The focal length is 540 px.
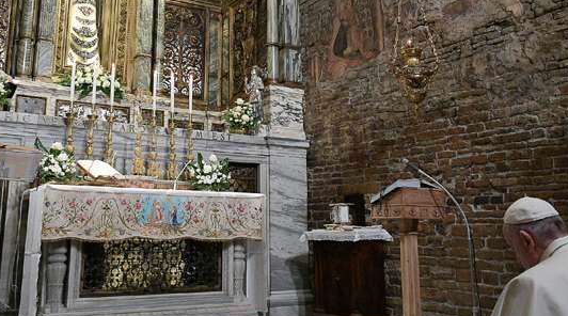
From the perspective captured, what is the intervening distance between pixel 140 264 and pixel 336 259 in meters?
2.55

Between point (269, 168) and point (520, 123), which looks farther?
point (269, 168)

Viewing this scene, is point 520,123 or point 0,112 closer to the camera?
point 520,123

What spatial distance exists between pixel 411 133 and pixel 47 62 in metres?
6.20

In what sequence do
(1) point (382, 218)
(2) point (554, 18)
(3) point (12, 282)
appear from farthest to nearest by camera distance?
(3) point (12, 282) → (2) point (554, 18) → (1) point (382, 218)

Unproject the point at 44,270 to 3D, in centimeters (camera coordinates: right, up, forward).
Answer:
(-246, -117, 579)

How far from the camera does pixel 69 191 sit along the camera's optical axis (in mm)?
5773

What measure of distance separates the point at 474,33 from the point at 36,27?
7.18m

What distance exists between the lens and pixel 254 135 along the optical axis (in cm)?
853

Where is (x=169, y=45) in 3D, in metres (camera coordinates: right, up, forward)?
(-2.13, 2.11, 10.68)

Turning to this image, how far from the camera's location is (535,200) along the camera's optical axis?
2.44m

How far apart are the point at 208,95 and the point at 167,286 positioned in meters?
4.95

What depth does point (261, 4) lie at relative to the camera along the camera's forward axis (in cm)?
988

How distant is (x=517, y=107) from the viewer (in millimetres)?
5807

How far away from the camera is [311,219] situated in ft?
28.9

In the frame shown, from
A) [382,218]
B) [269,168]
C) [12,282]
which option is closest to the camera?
[382,218]

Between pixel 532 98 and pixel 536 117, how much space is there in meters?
0.23

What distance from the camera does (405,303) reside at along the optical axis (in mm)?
4545

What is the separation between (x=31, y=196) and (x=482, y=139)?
4.95 meters

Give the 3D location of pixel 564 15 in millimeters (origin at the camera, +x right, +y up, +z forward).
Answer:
(2868, 1458, 5420)

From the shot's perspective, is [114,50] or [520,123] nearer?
[520,123]

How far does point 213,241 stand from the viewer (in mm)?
6718

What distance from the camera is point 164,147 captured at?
7.75 m
